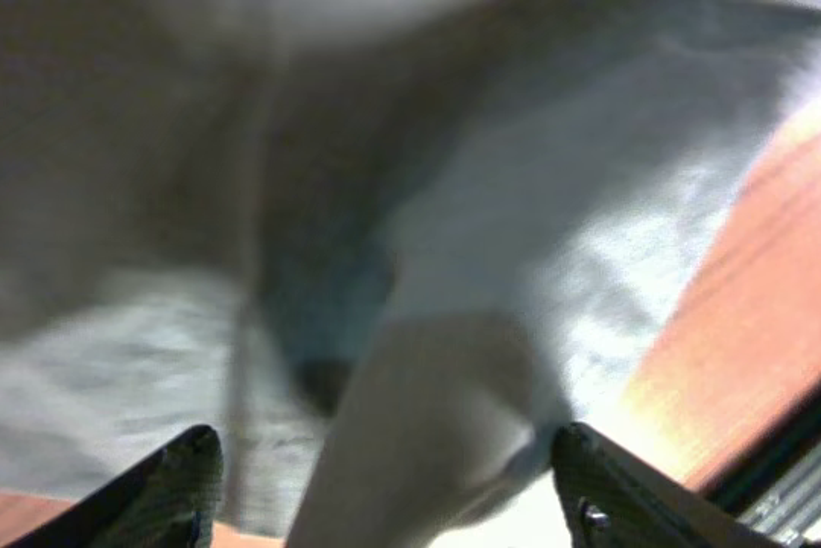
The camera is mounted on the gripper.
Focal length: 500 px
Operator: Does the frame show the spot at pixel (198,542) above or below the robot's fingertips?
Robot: below
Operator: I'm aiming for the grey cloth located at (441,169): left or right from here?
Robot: right
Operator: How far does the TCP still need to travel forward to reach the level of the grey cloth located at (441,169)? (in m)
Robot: around 0.081 meters
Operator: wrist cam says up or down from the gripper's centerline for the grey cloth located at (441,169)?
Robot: up
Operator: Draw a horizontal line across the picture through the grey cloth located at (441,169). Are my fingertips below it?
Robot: yes
